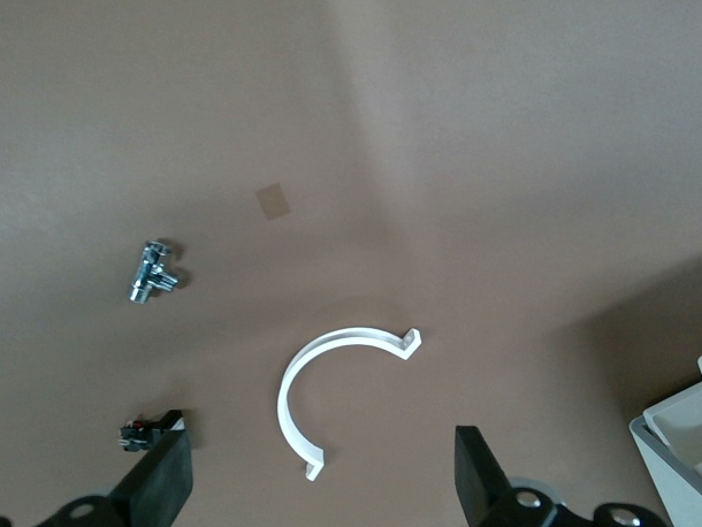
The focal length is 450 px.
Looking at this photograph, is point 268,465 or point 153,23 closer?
point 153,23

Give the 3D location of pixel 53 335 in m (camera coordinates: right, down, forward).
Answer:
(-0.294, 0.071, 0.438)

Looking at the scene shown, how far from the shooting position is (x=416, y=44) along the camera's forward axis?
39.0cm

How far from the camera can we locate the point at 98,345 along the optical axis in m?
0.444

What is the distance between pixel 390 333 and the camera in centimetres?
45.8

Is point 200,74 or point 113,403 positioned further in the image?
point 113,403

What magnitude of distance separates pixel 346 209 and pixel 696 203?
352mm

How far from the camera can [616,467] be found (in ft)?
1.716

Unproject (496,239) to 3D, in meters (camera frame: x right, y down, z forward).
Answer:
(0.144, -0.023, 0.441)

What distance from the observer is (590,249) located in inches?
17.70

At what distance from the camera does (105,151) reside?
0.397 meters

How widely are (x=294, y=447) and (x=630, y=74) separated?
489mm

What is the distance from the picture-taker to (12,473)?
47.5cm

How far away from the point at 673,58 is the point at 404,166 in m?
0.265

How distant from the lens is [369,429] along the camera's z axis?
48.8cm

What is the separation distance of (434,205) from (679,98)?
25.0 cm

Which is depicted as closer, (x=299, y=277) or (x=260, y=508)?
(x=299, y=277)

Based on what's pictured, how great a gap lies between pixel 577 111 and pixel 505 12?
11.1 cm

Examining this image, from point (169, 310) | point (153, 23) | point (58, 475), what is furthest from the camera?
point (58, 475)

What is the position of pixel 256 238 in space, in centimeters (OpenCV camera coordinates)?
(-9.0, -2.3, 42.6)

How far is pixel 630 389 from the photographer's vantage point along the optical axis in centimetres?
49.6

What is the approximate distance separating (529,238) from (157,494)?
1.329 feet

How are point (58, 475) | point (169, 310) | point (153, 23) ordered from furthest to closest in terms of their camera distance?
point (58, 475) > point (169, 310) > point (153, 23)
